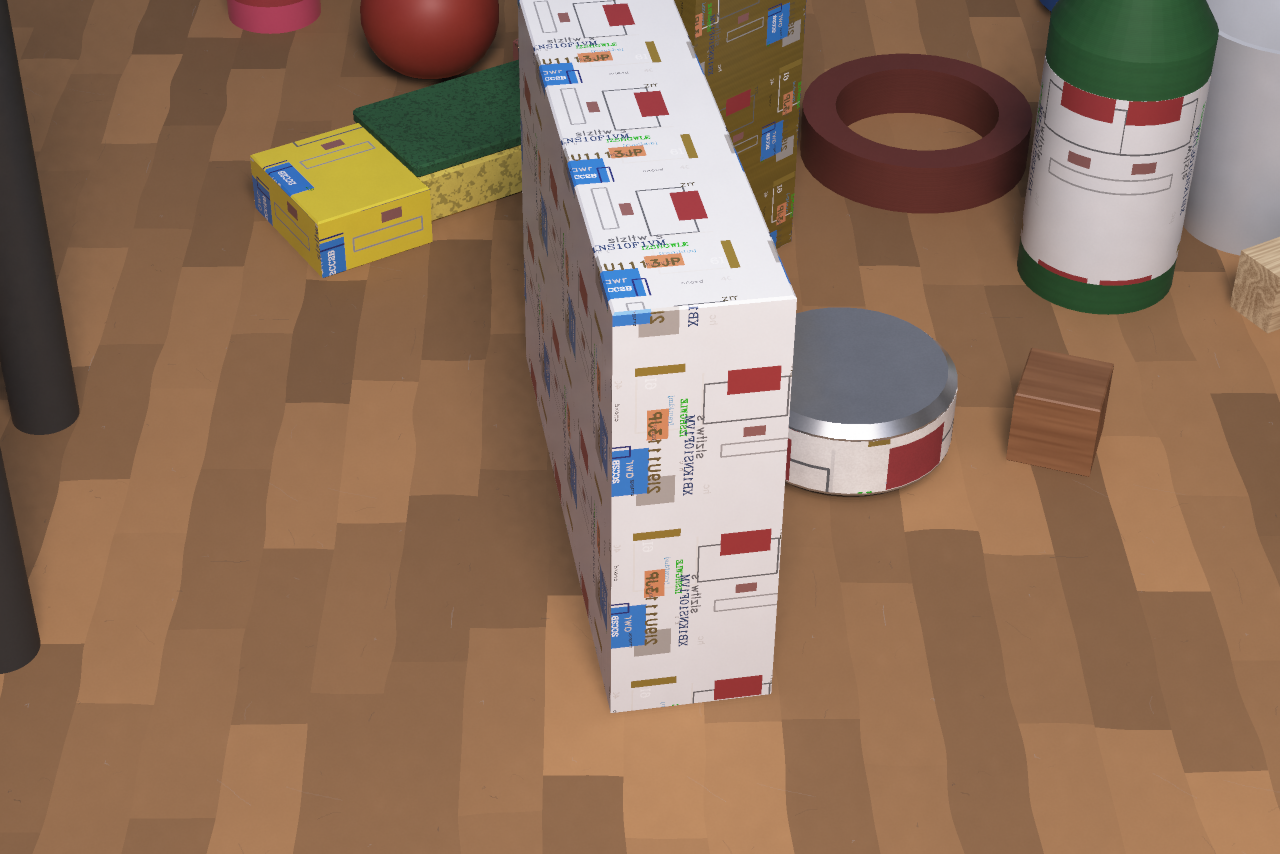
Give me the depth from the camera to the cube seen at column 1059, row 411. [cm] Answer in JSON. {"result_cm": 86}
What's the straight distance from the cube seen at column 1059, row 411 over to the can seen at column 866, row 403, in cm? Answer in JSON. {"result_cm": 7}
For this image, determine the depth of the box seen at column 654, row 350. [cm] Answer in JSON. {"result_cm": 68}
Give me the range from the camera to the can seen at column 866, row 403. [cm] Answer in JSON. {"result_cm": 85}
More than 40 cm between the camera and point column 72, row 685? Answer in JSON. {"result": true}
